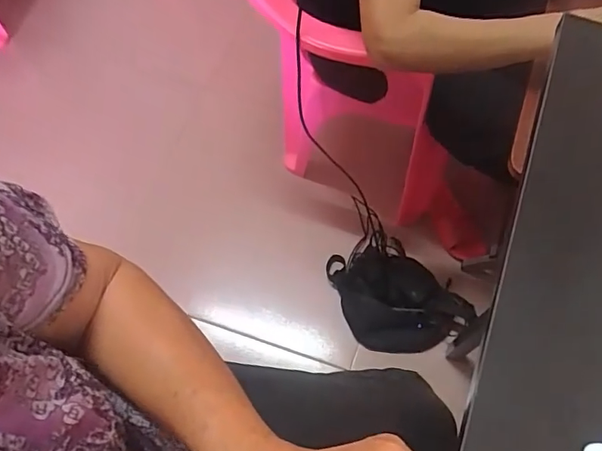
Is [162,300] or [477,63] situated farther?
[477,63]

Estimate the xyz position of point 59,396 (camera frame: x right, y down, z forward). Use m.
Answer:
(-0.127, 0.092, 0.267)

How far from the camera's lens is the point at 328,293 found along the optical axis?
1162 millimetres

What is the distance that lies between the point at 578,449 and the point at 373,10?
571 mm

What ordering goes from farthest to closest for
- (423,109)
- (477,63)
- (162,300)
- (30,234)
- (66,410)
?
(423,109)
(477,63)
(162,300)
(30,234)
(66,410)

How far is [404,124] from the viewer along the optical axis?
96.4 cm

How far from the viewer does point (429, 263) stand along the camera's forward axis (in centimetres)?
117.5

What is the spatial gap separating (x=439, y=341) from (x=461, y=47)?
2.030ft

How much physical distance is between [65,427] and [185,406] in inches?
2.32

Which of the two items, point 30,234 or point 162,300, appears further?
point 162,300

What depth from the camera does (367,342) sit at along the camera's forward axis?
1060 millimetres

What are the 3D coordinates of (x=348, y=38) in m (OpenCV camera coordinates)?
(0.078, -0.288, 0.800)

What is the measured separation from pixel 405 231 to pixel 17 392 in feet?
3.296

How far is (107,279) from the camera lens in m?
0.341

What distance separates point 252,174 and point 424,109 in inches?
45.28

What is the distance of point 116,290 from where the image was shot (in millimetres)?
338

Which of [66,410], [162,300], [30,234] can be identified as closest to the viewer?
[66,410]

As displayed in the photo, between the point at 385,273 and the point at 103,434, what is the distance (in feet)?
2.889

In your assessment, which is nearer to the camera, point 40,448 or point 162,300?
point 40,448

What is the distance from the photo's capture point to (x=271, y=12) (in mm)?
842

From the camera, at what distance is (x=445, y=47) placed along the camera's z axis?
0.657m

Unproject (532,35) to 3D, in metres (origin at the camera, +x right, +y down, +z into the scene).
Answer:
(0.301, -0.245, 0.638)

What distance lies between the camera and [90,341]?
12.62 inches
